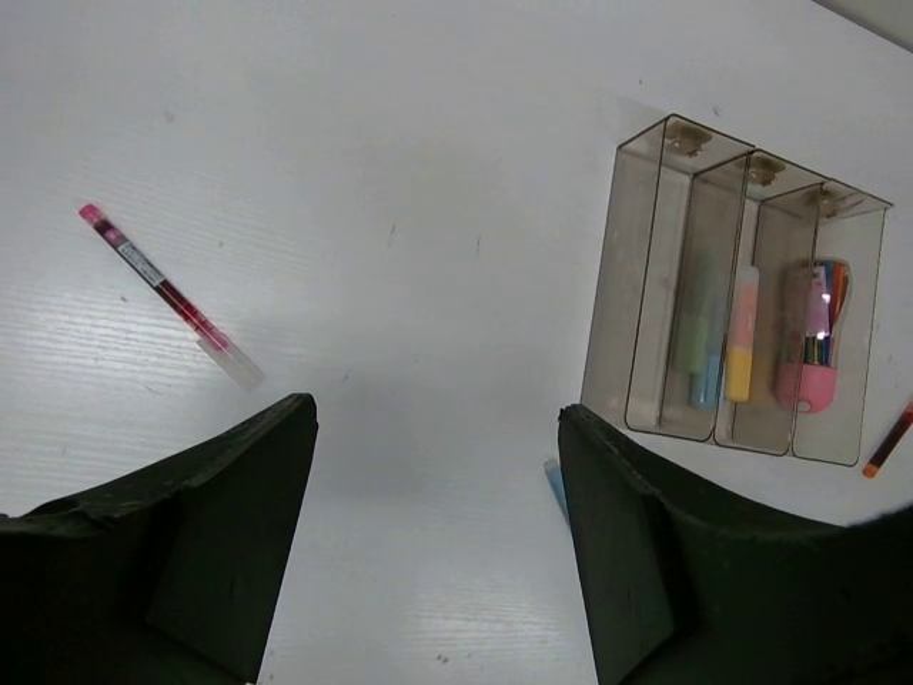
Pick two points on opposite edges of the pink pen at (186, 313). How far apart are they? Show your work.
True size ~ 14.2 cm
Endpoints: (82, 209), (257, 384)
Size in the image = sqrt((257 - 82)**2 + (384 - 209)**2) = 247 px
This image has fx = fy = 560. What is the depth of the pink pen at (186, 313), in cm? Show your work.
Depth = focal length * true size / size in the image = 560 * 14.2 / 247 = 32.2 cm
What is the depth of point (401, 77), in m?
0.392
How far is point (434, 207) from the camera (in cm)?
39.8
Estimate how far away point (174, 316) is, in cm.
33.9
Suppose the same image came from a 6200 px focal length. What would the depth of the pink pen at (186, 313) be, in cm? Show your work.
Depth = focal length * true size / size in the image = 6200 * 14.2 / 247 = 356.4 cm
